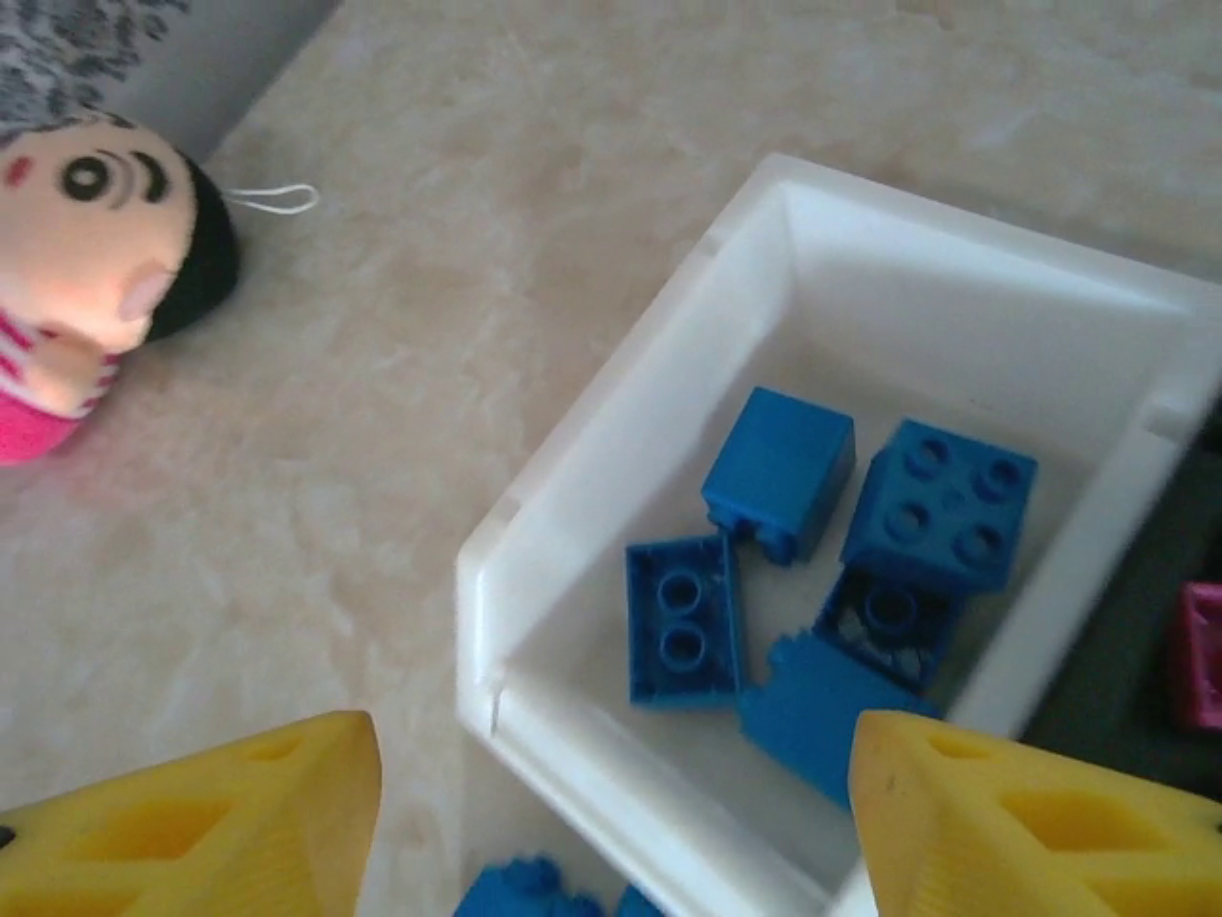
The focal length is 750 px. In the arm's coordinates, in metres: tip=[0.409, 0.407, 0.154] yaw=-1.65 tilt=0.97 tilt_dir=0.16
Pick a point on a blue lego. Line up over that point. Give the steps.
Blue lego: pixel (774, 486)
Going straight down, the gripper lands at: (775, 807)
Error right in the picture ~ 0.014 m
Error up in the picture ~ 0.082 m
Picture right, in the arm's axes = (cos(yaw), sin(yaw)) = (cos(-1.65), sin(-1.65)) = (-0.079, -0.997)
Picture up, in the arm's axes = (-sin(yaw), cos(yaw)) = (0.997, -0.079)
Move = error right * picture right + error up * picture up = 0.014 * (-0.079, -0.997) + 0.082 * (0.997, -0.079) = (0.081, -0.020) m
Goal = tip + move = (0.409, 0.407) + (0.081, -0.020) = (0.490, 0.387) m
Length of the move = sqrt(0.081**2 + (-0.020)**2) = 0.083 m
Lined up before the move (within 0.02 m)? 0.083 >= 0.02, so no
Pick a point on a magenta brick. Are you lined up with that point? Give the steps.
Magenta brick: pixel (1194, 644)
Going straight down, the gripper lands at: (775, 807)
Error right in the picture ~ 0.105 m
Error up in the picture ~ 0.031 m
Picture right, in the arm's axes = (cos(yaw), sin(yaw)) = (cos(-1.65), sin(-1.65)) = (-0.079, -0.997)
Picture up, in the arm's axes = (-sin(yaw), cos(yaw)) = (0.997, -0.079)
Move = error right * picture right + error up * picture up = 0.105 * (-0.079, -0.997) + 0.031 * (0.997, -0.079) = (0.023, -0.107) m
Goal = tip + move = (0.409, 0.407) + (0.023, -0.107) = (0.432, 0.300) m
Length of the move = sqrt(0.023**2 + (-0.107)**2) = 0.109 m
Lined up (within 0.02 m)? 0.109 >= 0.02, so no
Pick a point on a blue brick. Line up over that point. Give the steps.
Blue brick: pixel (684, 619)
Going straight down, the gripper lands at: (775, 807)
Error right in the picture ~ -0.018 m
Error up in the picture ~ 0.050 m
Picture right, in the arm's axes = (cos(yaw), sin(yaw)) = (cos(-1.65), sin(-1.65)) = (-0.079, -0.997)
Picture up, in the arm's axes = (-sin(yaw), cos(yaw)) = (0.997, -0.079)
Move = error right * picture right + error up * picture up = -0.018 * (-0.079, -0.997) + 0.050 * (0.997, -0.079) = (0.051, 0.014) m
Goal = tip + move = (0.409, 0.407) + (0.051, 0.014) = (0.460, 0.421) m
Length of the move = sqrt(0.051**2 + 0.014**2) = 0.053 m
Lined up before the move (within 0.02 m)? 0.053 >= 0.02, so no
